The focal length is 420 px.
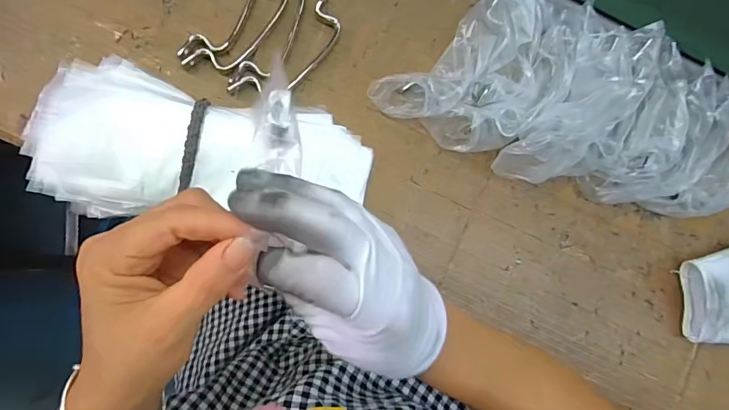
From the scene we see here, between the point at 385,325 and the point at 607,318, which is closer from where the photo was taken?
the point at 385,325

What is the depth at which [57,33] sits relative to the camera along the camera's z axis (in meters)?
0.360

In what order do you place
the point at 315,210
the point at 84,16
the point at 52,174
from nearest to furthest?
the point at 315,210, the point at 52,174, the point at 84,16

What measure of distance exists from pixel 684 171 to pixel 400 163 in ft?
0.829

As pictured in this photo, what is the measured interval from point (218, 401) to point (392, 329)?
180 mm

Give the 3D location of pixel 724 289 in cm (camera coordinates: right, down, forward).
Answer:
(31.0, 7.2, 38.4)

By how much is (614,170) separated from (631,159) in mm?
15

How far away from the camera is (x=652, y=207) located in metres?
0.410

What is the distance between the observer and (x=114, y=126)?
0.338 metres

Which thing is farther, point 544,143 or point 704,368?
point 704,368

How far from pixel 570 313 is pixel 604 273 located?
0.050 meters

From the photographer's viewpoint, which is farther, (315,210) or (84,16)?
(84,16)

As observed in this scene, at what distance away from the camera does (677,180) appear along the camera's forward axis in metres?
0.392

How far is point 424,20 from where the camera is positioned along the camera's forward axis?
39.9 cm

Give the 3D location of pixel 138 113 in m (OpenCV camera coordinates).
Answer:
(-0.191, -0.078, 0.347)

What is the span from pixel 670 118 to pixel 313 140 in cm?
32.3

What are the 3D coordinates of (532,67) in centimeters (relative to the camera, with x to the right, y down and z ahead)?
(15.2, -12.6, 39.0)

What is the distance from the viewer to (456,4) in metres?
0.401

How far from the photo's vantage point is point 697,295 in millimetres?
396

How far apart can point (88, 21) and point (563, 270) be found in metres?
0.485

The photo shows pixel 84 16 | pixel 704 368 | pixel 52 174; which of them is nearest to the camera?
pixel 52 174

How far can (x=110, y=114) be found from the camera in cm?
33.8

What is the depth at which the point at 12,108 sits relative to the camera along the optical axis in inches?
14.08
